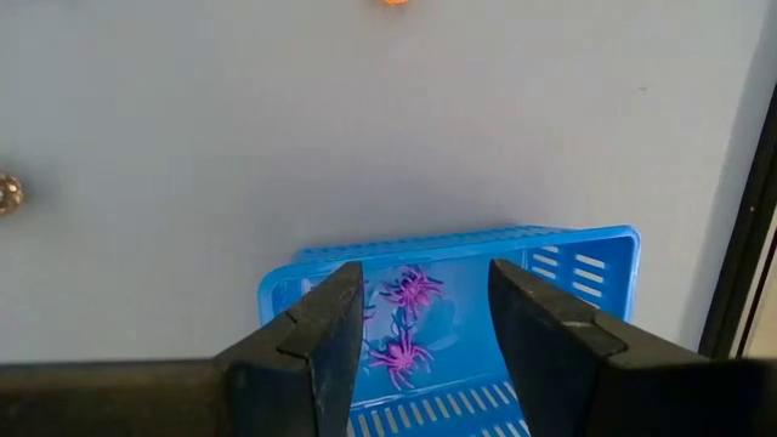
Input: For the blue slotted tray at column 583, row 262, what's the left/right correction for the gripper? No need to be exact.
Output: Around 8 cm right.
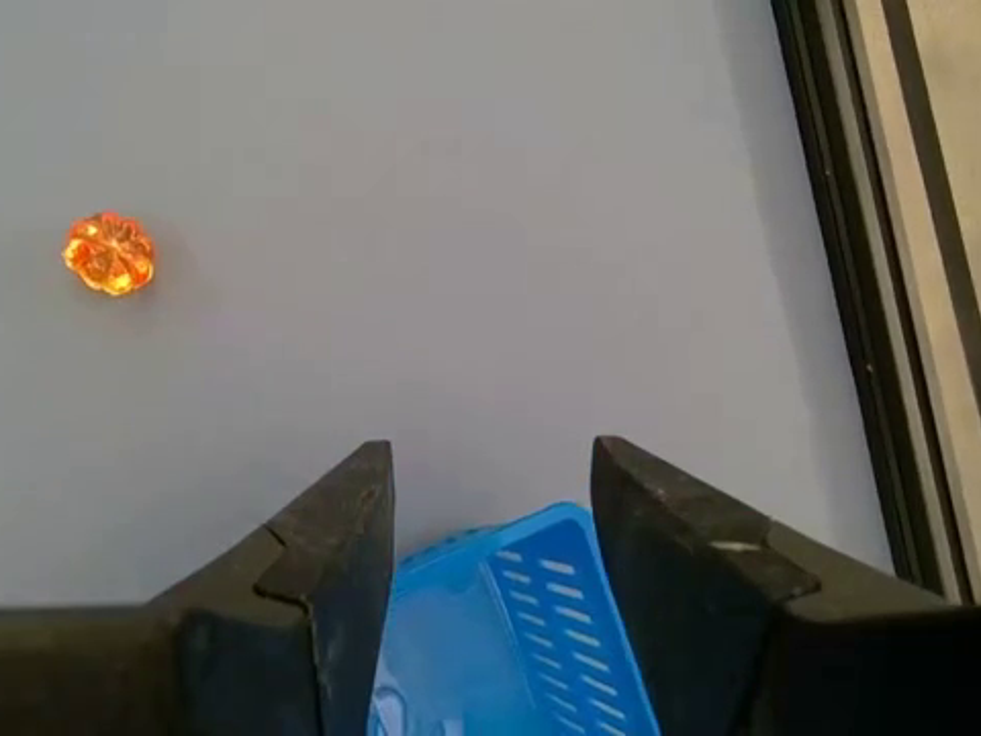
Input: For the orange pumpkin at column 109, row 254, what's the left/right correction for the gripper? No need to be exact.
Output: Around 10 cm left.
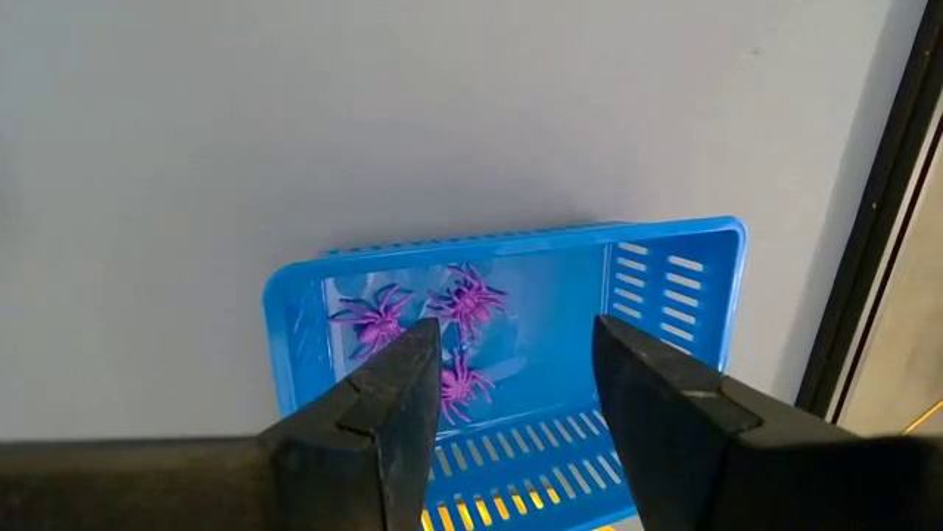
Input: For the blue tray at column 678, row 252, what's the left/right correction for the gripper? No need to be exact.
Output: Around 7 cm right.
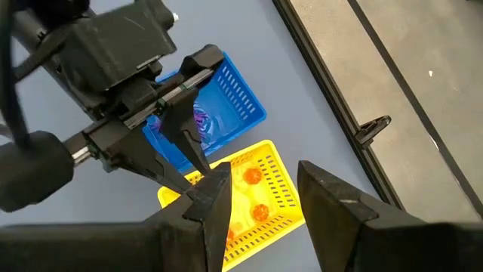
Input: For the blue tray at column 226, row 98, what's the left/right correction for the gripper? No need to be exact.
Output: Around 3 cm left.
